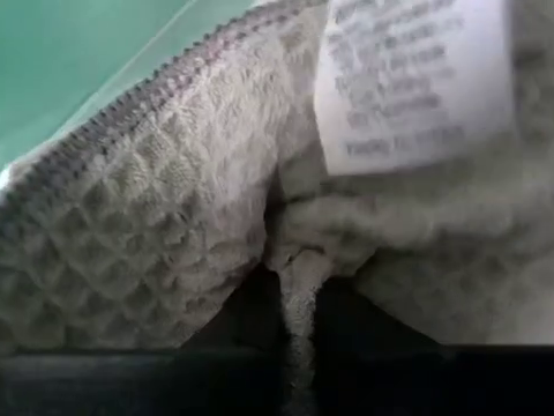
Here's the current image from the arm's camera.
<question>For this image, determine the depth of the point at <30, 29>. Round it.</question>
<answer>18 cm</answer>
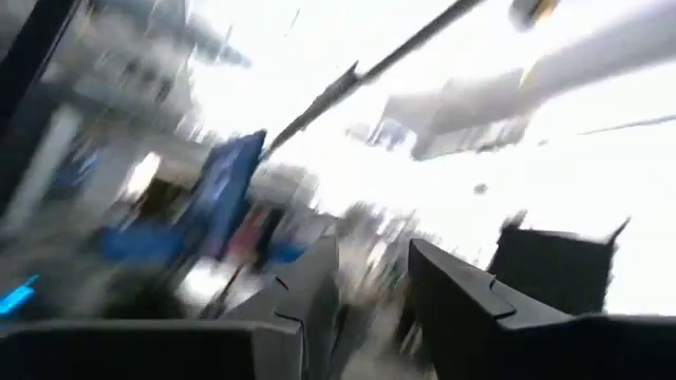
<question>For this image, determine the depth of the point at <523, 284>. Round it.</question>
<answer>178 cm</answer>
